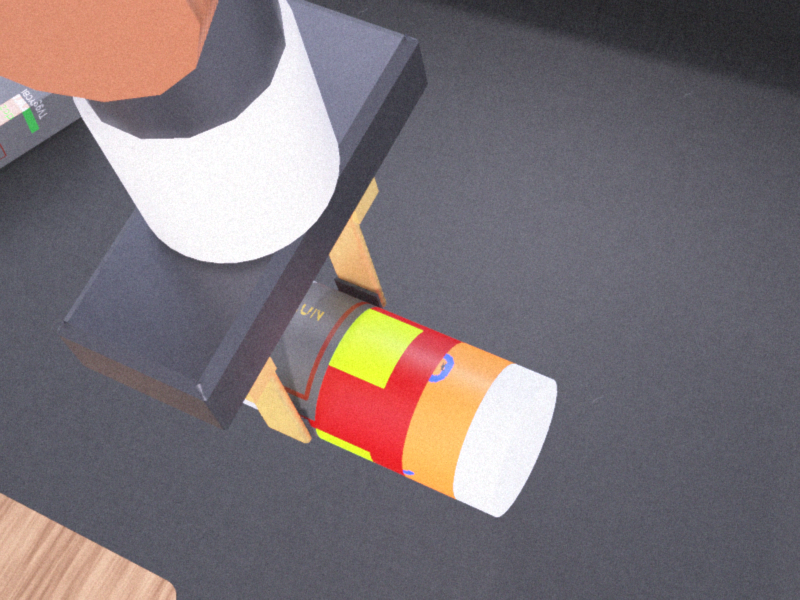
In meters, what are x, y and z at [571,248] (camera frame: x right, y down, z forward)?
(0.098, -0.029, 0.842)

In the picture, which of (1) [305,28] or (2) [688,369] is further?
(2) [688,369]

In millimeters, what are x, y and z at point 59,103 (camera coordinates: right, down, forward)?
(-200, -115, 867)

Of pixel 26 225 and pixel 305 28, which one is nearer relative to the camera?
pixel 305 28

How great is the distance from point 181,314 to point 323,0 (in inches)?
21.59

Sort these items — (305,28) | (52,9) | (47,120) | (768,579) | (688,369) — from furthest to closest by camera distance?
(47,120) → (688,369) → (768,579) → (305,28) → (52,9)

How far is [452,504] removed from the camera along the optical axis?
77.8 cm

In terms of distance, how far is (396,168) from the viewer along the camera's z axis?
869 millimetres

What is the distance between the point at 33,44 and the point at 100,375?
52.4 cm

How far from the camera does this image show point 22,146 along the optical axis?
0.874m

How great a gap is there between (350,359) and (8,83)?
0.425 metres

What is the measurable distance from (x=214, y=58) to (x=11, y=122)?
546mm

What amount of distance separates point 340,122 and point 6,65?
5.14 inches

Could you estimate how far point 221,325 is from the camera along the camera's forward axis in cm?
40.7

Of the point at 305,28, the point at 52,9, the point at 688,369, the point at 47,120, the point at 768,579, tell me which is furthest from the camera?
the point at 47,120

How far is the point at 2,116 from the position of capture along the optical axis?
84.8 centimetres

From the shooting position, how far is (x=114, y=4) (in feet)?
0.946

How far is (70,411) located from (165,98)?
0.492 m

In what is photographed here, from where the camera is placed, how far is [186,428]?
2.627ft

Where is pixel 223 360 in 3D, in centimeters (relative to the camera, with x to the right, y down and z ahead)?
(-4.8, 1.7, 40.4)

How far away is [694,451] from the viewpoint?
78.7 cm

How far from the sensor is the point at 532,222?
85.0cm

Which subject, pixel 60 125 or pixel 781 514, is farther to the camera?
pixel 60 125
